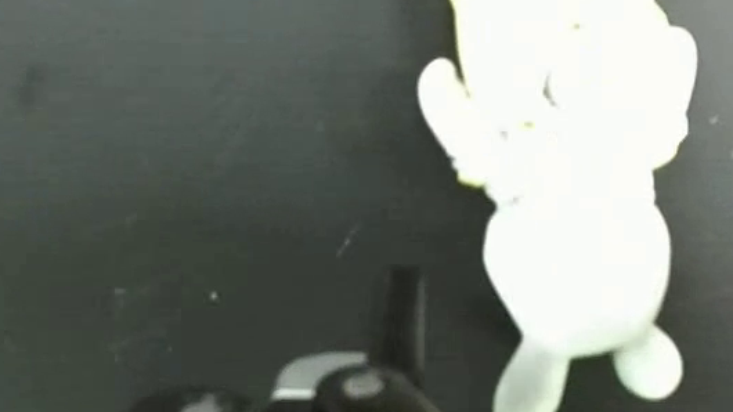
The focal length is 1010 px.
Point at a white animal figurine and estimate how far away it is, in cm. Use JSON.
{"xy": [556, 116], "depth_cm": 17.7}
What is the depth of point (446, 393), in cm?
21.5
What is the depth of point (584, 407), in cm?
21.7
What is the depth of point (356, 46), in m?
0.192
